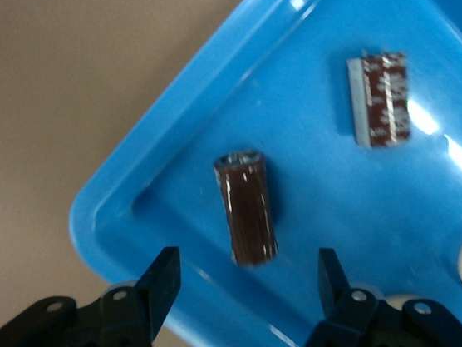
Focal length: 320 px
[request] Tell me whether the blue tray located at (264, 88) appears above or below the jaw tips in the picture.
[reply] In the picture, the blue tray located at (264, 88) is above the jaw tips.
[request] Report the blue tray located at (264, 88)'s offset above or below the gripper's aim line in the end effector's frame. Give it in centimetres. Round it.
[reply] The gripper should go 10 centimetres up.
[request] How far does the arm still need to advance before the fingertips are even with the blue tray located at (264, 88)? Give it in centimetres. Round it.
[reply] Around 3 centimetres forward.
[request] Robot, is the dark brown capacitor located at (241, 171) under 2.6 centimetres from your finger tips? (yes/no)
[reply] no
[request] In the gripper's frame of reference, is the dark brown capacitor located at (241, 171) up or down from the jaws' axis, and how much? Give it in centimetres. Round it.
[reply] You'd move 5 centimetres up.
